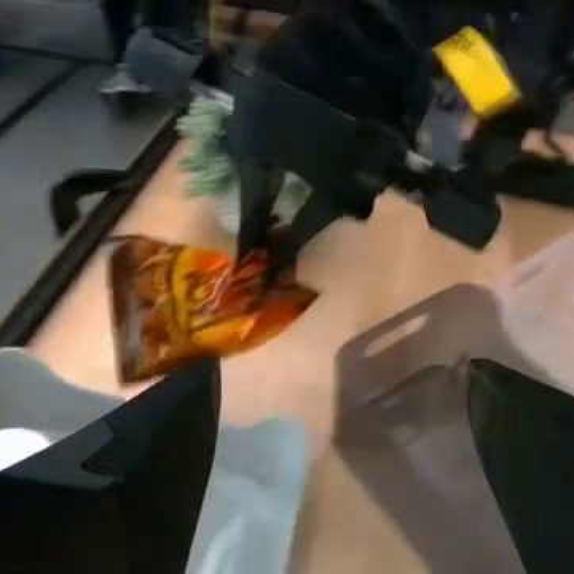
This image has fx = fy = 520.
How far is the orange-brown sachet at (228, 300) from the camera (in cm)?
27.8
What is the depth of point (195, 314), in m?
0.26
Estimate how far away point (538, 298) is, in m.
0.44
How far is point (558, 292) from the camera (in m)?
0.46
